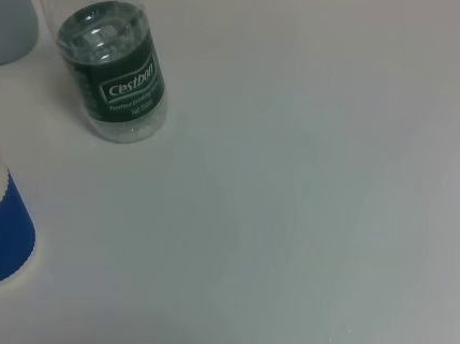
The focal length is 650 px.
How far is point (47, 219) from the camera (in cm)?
40.5
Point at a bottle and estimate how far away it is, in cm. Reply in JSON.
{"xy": [94, 11], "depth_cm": 36.3}
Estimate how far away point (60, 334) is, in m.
0.36
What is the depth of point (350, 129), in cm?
44.1
